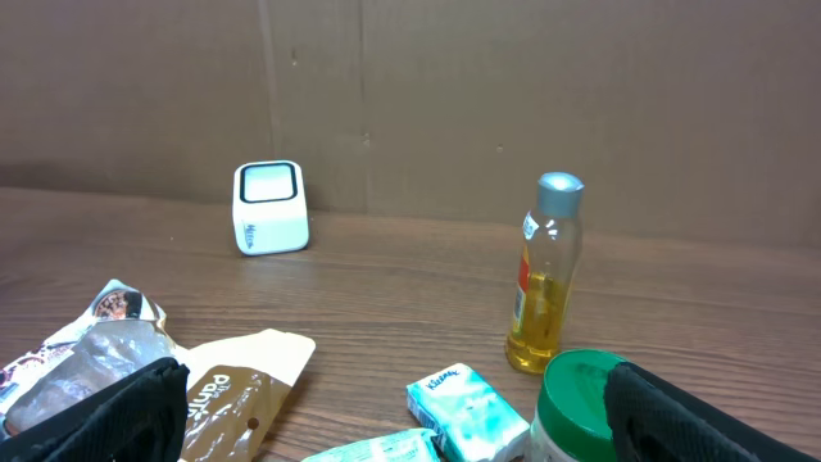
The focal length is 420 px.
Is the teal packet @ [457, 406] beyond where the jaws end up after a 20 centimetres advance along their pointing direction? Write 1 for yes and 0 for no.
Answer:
0
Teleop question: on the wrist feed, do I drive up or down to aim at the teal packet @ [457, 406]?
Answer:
down
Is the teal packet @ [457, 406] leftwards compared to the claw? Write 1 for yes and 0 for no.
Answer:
0
